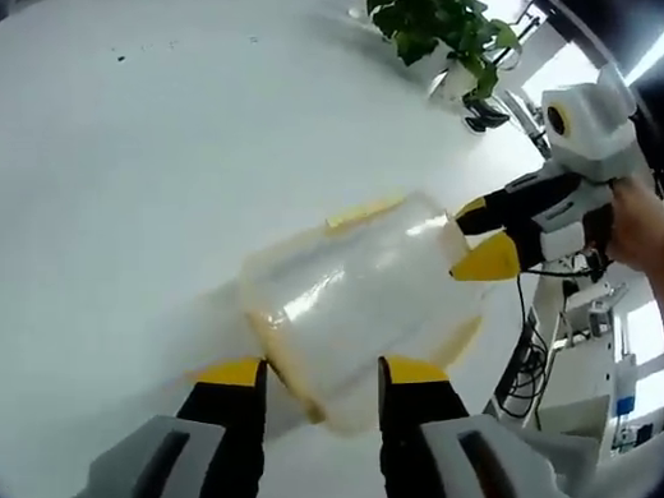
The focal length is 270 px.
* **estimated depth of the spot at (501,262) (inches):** 6
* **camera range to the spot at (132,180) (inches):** 7
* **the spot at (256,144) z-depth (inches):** 9
